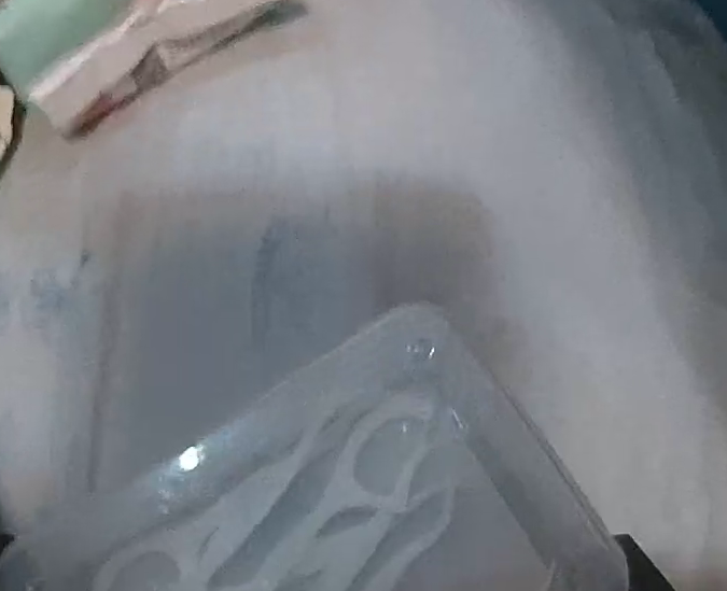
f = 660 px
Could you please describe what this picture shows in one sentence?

A blurry view of a pale, smudged surface with a translucent plastic object with a raised curvy pattern in the foreground and a crumpled green and whitish item at the top left.

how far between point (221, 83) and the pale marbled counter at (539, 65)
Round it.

8 cm

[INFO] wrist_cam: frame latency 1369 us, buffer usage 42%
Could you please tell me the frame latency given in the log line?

1369 us

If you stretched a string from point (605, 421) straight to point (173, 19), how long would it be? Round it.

13 cm

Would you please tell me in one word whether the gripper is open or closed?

Open

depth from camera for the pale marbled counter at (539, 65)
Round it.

16 cm

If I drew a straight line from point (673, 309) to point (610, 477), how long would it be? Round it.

4 cm

